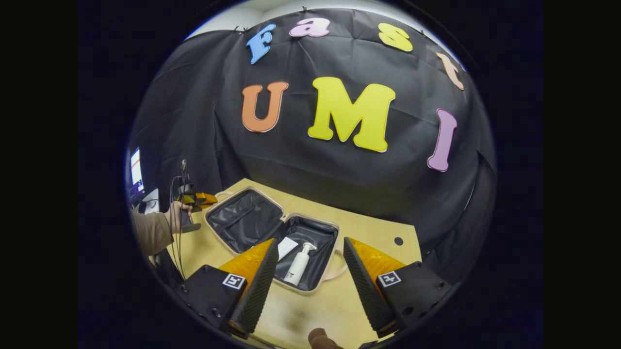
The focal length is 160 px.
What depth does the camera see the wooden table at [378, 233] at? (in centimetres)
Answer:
64 centimetres
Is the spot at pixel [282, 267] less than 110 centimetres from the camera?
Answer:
yes
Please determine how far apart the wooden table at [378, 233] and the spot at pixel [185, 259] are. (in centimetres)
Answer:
81 centimetres
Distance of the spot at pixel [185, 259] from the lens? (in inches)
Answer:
15 inches
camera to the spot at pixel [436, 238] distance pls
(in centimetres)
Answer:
69 centimetres
